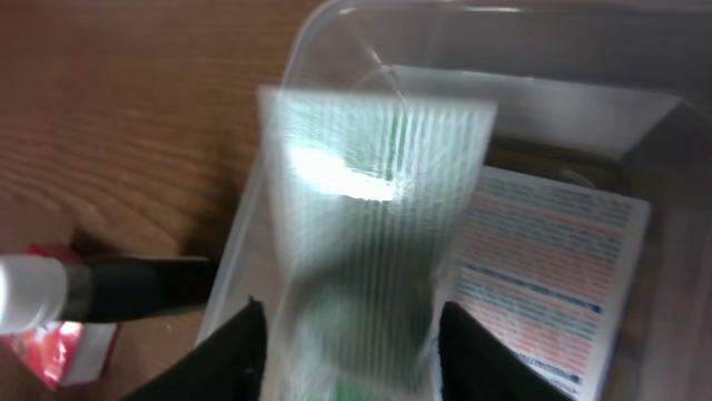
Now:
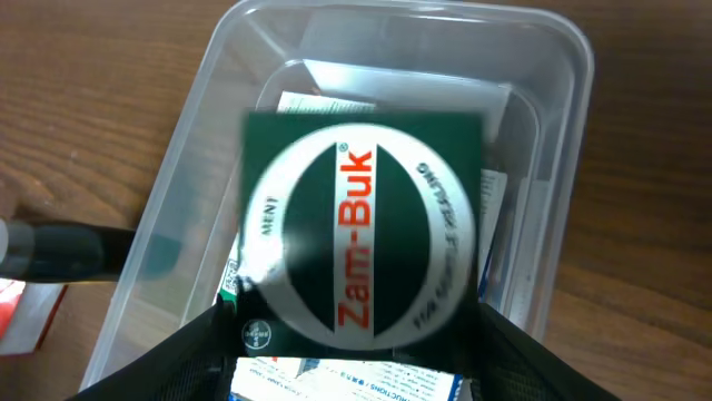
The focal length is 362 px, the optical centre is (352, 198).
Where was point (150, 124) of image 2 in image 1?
[197, 143]
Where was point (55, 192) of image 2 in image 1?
[108, 216]
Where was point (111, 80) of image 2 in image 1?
[156, 100]
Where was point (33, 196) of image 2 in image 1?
[88, 221]
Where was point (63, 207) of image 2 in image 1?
[117, 232]
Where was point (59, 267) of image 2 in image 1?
[120, 306]
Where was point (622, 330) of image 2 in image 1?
out of view
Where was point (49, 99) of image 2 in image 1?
[98, 123]
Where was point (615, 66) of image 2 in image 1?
out of view
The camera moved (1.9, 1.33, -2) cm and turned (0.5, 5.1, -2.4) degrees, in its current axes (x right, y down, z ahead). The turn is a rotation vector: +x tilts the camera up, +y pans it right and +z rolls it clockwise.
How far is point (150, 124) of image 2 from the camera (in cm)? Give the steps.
Match in image 1: (197, 143)
Lens distortion: small
Without the rotation = (197, 143) rotated by (-0.5, -5.1, 2.4) degrees = (160, 137)
Shift in y = 137 - 124 = 13 px
Pixels from centre = 137 - 198 = -61 px
Depth = (focal length × move down - pixels from centre × move ahead) / shift = (362 × 1.33 - (-61) × (-2)) / 13 = (481.46 - 122) / 13 = 359.46 / 13 = 27.7 cm
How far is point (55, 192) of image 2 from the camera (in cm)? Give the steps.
Match in image 1: (108, 216)
Lens distortion: small
Without the rotation = (108, 216) rotated by (-0.5, -5.1, 2.4) degrees = (57, 209)
Shift in y = 209 - 192 = 17 px
Pixels from centre = 209 - 198 = 11 px
Depth = (focal length × move down - pixels from centre × move ahead) / shift = (362 × 1.33 - 11 × (-2)) / 17 = (481.46 - (-22)) / 17 = 503.46 / 17 = 29.6 cm
